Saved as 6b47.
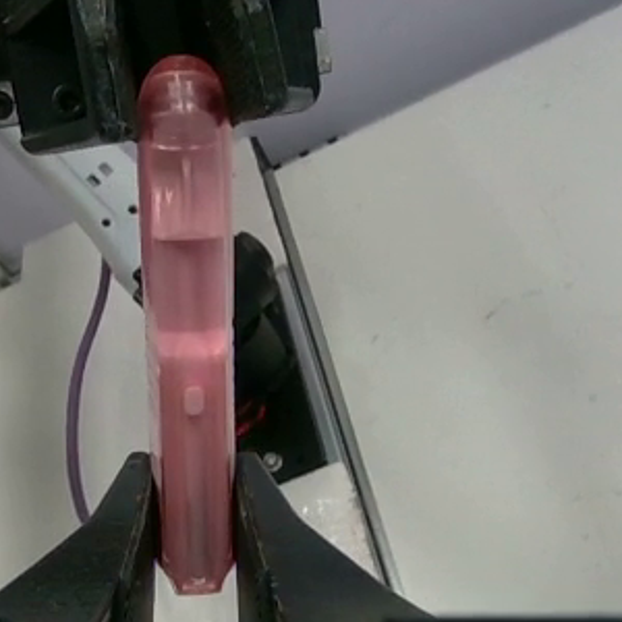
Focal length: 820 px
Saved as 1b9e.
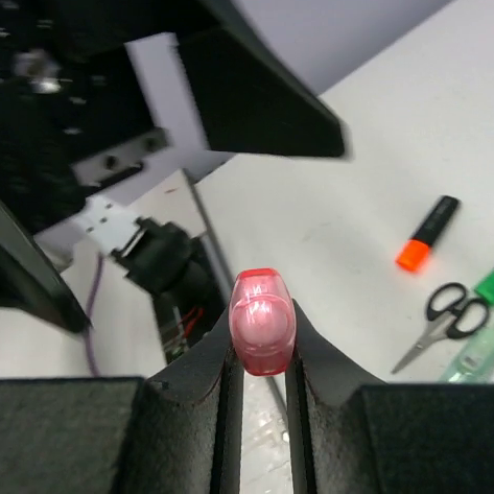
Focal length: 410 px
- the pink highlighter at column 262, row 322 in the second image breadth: 1.8 centimetres
